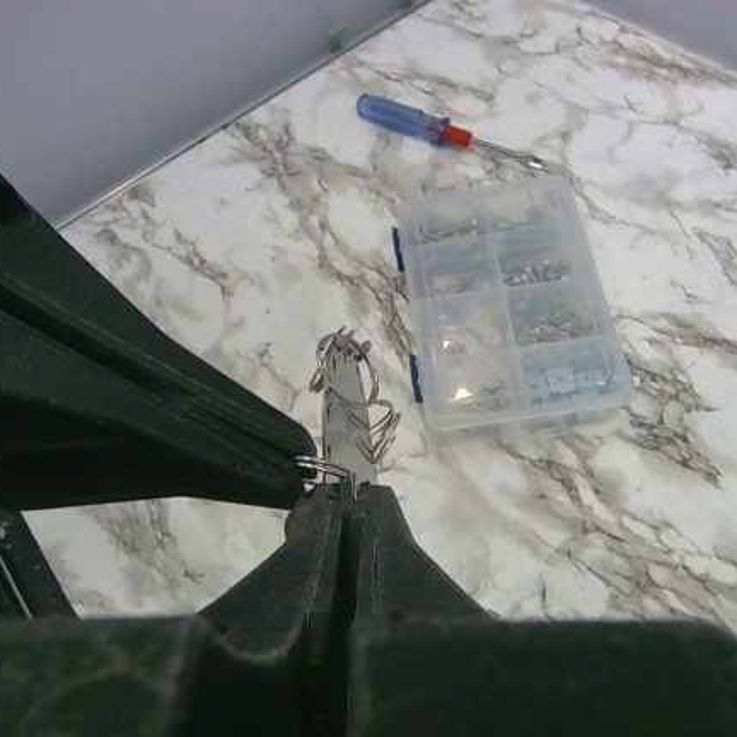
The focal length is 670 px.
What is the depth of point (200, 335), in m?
0.540
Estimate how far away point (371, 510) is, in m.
0.122
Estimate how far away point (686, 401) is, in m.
0.461
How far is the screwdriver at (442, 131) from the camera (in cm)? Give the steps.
Physical size ≈ 18.8 cm
Endpoints: (356, 104), (545, 164)
Size in pixels = √((545 − 356)² + (164 − 104)²) = 198 px
Depth = focal length × physical size ÷ size in pixels = 670 × 18.8 ÷ 198 = 63.6 cm
